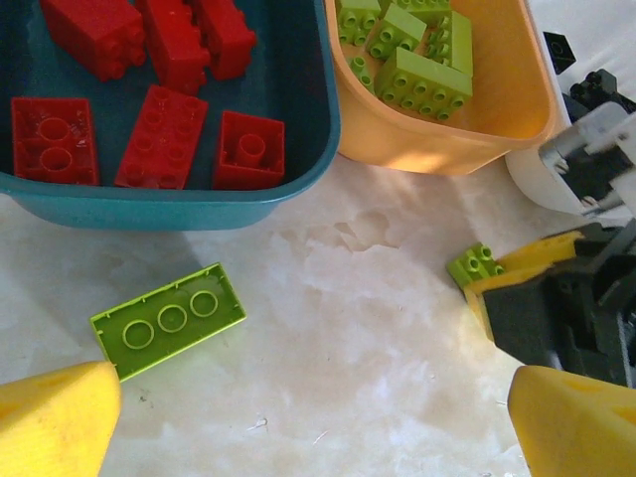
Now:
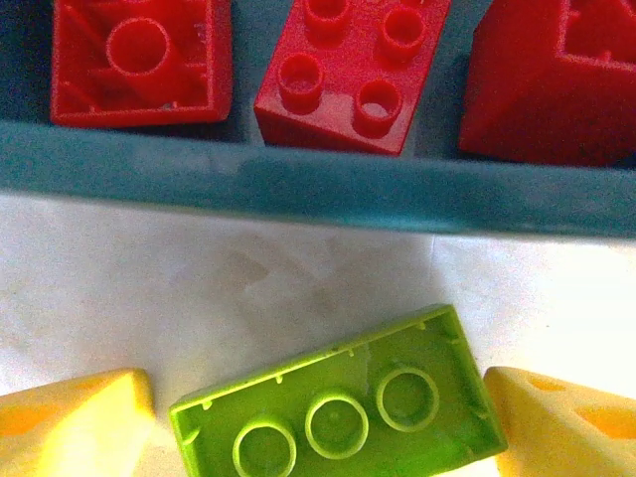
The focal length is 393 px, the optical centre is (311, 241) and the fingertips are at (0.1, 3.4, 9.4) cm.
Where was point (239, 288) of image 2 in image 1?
[108, 271]
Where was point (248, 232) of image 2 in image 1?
[111, 244]
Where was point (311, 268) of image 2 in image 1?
[146, 258]
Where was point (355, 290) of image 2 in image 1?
[169, 266]
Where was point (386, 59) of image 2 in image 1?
[170, 165]
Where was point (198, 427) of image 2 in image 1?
[103, 329]
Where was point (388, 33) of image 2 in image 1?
[170, 155]
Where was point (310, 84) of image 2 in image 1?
[139, 175]
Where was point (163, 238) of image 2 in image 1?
[63, 251]
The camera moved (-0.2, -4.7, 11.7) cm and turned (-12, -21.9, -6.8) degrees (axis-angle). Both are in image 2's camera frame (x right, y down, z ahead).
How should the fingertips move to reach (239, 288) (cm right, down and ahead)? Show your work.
Same point in image 1: (108, 271)
Lens distortion: small
With the camera's turn undone = (108, 271) rotated by (12, 21.9, 6.8) degrees = (276, 175)
Disparity in y = 175 - 288 = -113 px
Pixels from centre = 175 - 241 = -66 px
Depth = (focal length × move down - pixels from centre × move ahead) / disparity = (393 × (-4.7) - (-66) × 11.7) / (-113) = (-1847.1 - (-772.2)) / (-113) = -1074.9 / (-113) = 9.5 cm
Right of the camera = (x - centre x) × depth / focal length = (239 - 311) × 9.5 / 393 = -1.7 cm
Down from the camera = (y - centre y) × depth / focal length = (288 - 241) × 9.5 / 393 = 1.1 cm
From the fingertips = (right, down, depth) - fingertips = (-1.7, 1.1, 9.5) - (0.1, 3.4, 9.4) = (-1.8, -2.3, 0.1) cm
Between the fingers? no
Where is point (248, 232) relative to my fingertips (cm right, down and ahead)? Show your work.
Same point in image 1: (111, 244)
Lens distortion: small
With the camera's turn undone = (111, 244) rotated by (12, 21.9, 6.8) degrees = (279, 150)
Disparity in y = 150 - 232 = -82 px
Pixels from centre = 150 - 241 = -91 px
Depth = (focal length × move down - pixels from centre × move ahead) / disparity = (393 × (-4.7) - (-91) × 11.7) / (-82) = (-1847.1 - (-1064.7)) / (-82) = -782.4 / (-82) = 9.5 cm
Right of the camera = (x - centre x) × depth / focal length = (248 - 311) × 9.5 / 393 = -1.5 cm
Down from the camera = (y - centre y) × depth / focal length = (232 - 241) × 9.5 / 393 = -0.2 cm
From the fingertips = (right, down, depth) - fingertips = (-1.5, -0.2, 9.5) - (0.1, 3.4, 9.4) = (-1.6, -3.6, 0.1) cm
Between the fingers? no
